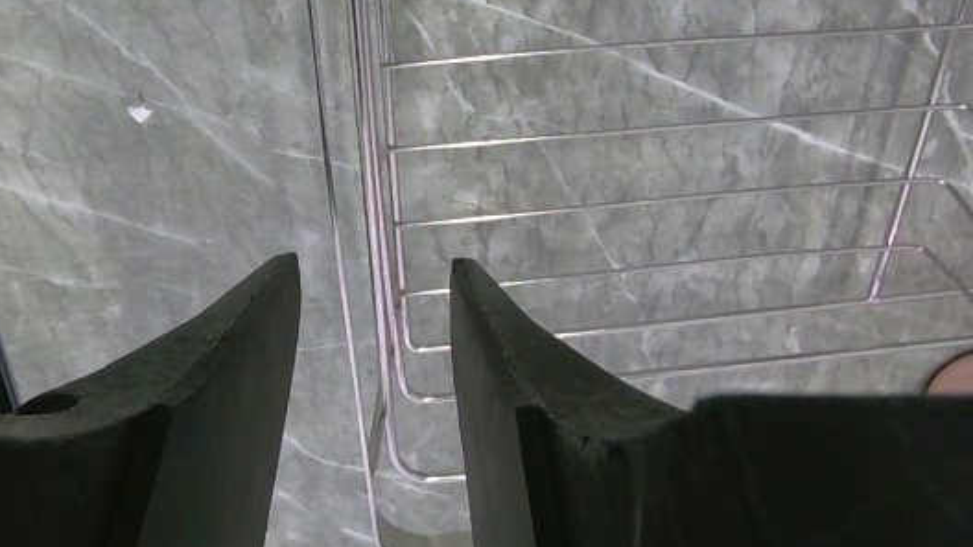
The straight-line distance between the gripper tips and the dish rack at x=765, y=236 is 23.0 centimetres.
